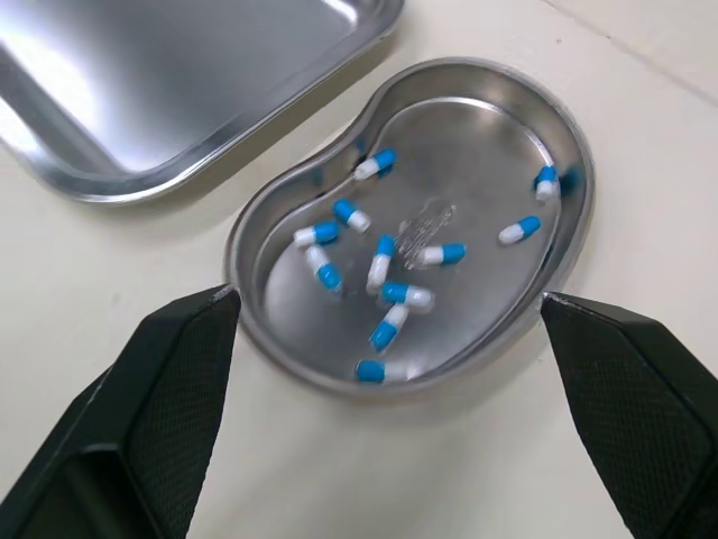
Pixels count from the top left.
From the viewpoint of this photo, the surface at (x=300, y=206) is 19 centimetres away.
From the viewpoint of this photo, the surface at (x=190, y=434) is 7 centimetres away.
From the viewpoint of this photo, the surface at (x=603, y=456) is 8 centimetres away.
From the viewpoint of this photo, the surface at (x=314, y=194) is 20 centimetres away.
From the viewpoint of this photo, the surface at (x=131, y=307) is 18 centimetres away.
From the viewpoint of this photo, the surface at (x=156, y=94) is 23 centimetres away.
